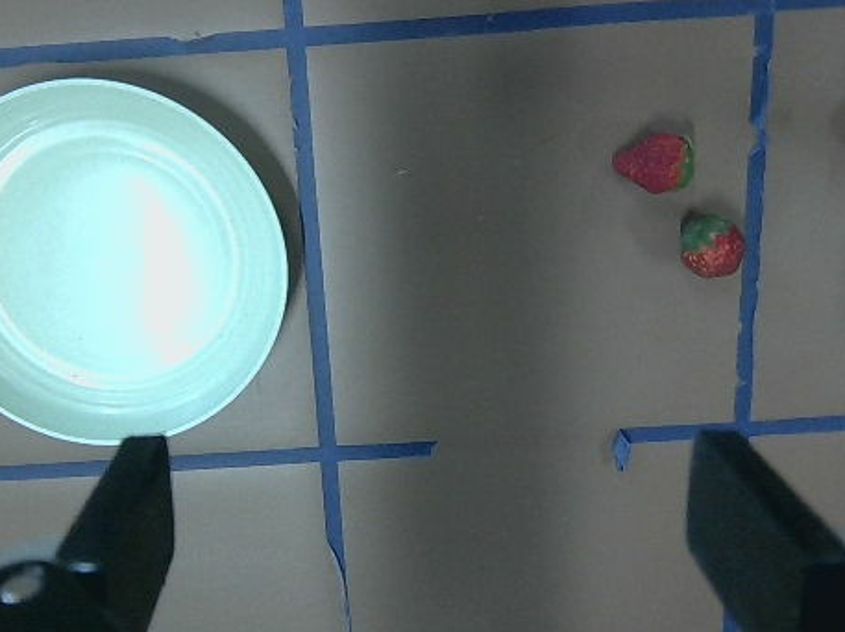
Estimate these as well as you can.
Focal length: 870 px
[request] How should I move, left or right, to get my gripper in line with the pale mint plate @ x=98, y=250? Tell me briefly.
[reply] Looks like left.
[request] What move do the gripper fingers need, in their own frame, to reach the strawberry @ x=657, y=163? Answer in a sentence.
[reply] It's 12.6 centimeters right, 2.3 centimeters up and 28.4 centimeters forward.
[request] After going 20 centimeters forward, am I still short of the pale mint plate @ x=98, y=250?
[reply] yes
